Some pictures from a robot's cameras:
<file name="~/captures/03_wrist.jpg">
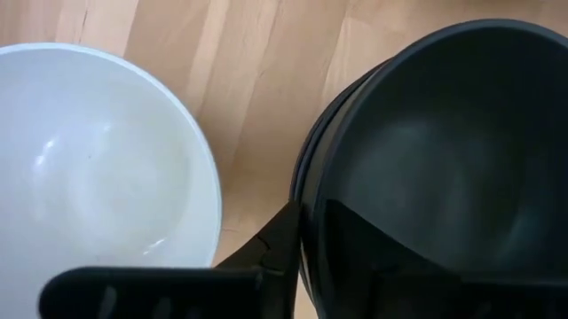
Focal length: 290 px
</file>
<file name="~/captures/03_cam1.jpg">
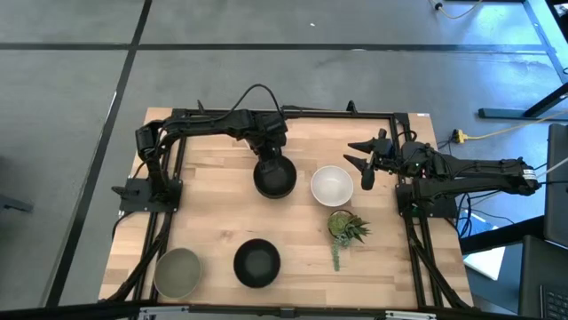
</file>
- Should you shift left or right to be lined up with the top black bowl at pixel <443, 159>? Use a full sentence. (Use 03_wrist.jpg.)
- Aligning the TCP with the top black bowl at pixel <443, 159> requires a shift to the right.
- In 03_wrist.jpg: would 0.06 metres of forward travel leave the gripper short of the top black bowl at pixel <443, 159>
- no
